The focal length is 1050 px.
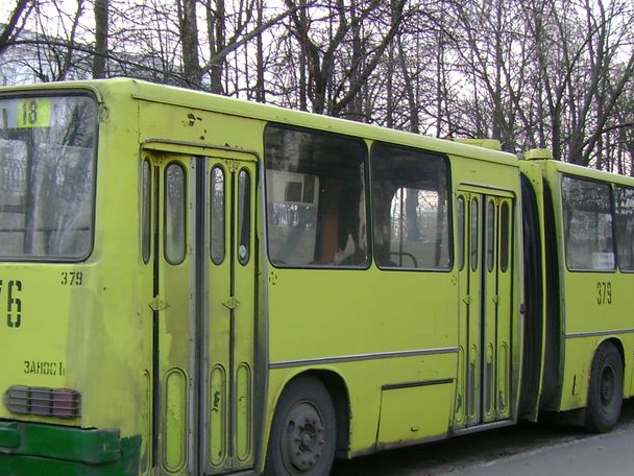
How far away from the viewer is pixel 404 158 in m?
9.80

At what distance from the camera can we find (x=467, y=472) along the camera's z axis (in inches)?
403

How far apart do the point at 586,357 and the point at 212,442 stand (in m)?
6.60

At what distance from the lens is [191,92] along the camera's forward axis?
7.43m

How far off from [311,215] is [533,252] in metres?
4.31

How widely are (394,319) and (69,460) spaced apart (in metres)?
3.66

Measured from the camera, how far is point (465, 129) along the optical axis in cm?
2261

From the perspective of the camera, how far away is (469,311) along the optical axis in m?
10.5

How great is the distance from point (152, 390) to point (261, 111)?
7.68 feet

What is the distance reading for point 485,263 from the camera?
10843 mm

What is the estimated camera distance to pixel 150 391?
691 cm

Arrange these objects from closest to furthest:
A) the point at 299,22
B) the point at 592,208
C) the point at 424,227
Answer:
the point at 424,227, the point at 592,208, the point at 299,22

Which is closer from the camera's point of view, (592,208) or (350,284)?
(350,284)

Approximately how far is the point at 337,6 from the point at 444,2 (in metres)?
2.00

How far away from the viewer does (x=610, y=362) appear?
13323mm

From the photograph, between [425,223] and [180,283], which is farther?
[425,223]

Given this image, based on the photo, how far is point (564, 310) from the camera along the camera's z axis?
12.1 metres

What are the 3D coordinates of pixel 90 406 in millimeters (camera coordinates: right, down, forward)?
(-1419, 1053, 6528)

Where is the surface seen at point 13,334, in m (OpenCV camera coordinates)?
(-1.99, 0.63, 6.84)

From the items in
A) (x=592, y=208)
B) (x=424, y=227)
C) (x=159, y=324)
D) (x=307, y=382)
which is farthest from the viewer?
(x=592, y=208)

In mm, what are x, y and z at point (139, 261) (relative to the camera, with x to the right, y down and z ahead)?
(-1171, 154, 6913)

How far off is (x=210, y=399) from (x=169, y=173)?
1.60 meters

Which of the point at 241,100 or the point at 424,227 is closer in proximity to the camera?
the point at 241,100
